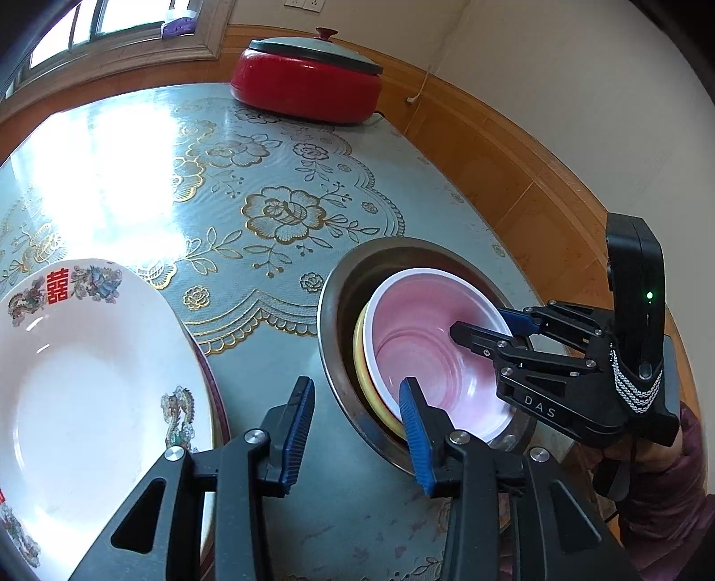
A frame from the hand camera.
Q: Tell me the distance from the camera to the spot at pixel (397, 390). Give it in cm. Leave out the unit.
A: 18.5
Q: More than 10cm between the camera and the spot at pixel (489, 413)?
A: Yes
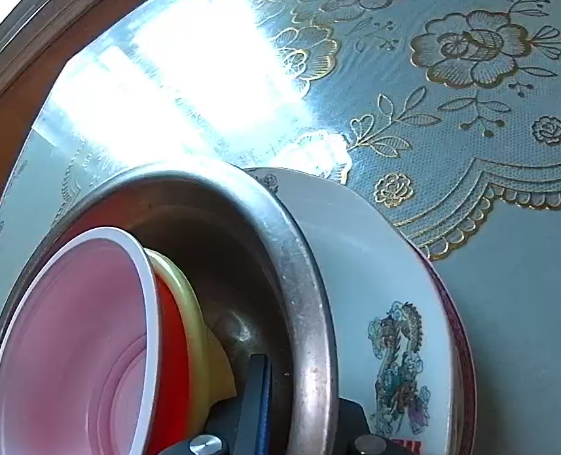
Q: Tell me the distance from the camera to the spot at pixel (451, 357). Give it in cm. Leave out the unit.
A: 10.0
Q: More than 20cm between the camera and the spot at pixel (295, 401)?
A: No
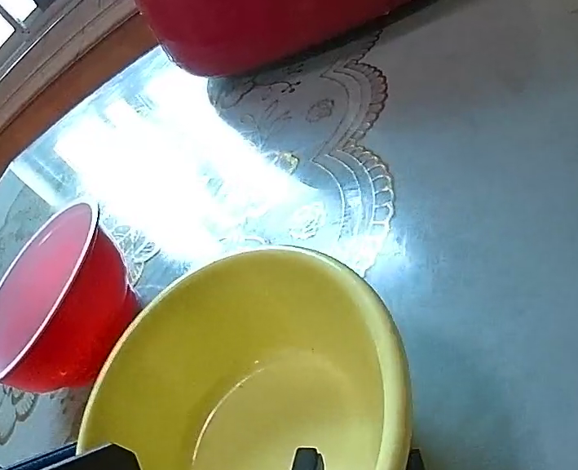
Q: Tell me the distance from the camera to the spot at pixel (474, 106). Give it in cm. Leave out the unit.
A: 23.0
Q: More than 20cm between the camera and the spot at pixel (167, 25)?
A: Yes
